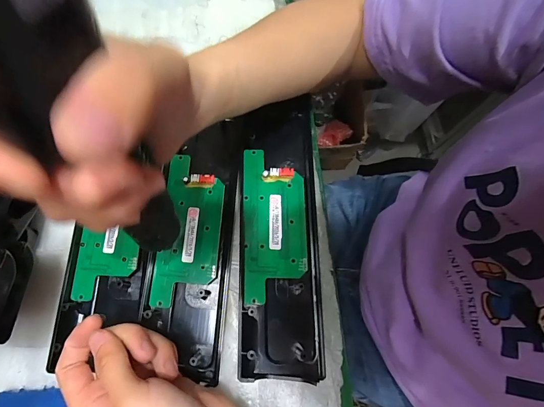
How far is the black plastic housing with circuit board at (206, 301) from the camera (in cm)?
27.3
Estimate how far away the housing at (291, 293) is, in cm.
27.4
